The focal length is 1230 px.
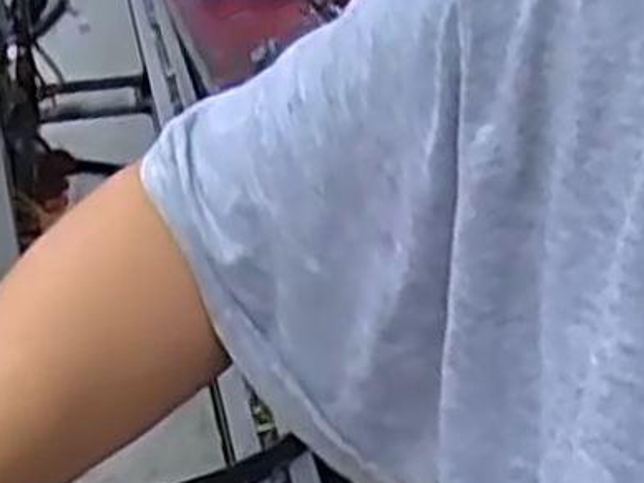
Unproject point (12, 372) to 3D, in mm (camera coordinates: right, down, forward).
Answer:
(-94, 40, 369)

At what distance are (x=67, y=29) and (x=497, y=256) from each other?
3.548 ft

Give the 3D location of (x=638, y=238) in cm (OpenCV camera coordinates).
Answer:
(6.8, -0.1, 28.5)

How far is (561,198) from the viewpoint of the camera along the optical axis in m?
0.31

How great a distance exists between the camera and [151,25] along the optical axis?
1369mm

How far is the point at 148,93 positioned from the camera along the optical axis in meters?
1.23

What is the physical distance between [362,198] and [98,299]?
0.09 metres

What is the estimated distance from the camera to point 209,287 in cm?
42.9

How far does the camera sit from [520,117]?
318 millimetres

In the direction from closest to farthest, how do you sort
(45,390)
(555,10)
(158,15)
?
1. (555,10)
2. (45,390)
3. (158,15)

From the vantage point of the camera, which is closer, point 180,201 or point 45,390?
point 45,390

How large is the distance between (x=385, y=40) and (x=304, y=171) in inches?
2.14

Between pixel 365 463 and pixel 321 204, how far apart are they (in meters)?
0.11

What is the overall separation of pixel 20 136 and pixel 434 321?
2.335 feet

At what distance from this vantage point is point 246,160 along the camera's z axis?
0.41 m

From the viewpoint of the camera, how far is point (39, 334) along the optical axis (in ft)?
1.23

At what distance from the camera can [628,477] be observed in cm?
29.2

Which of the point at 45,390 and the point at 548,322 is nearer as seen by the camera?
the point at 548,322

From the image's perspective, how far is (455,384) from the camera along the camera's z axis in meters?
0.36

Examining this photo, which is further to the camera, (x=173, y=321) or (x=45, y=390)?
(x=173, y=321)

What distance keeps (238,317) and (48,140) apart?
0.62 meters

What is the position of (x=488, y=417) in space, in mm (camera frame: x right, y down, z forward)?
(46, 50, 360)

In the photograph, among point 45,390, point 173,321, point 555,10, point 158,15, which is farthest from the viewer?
point 158,15
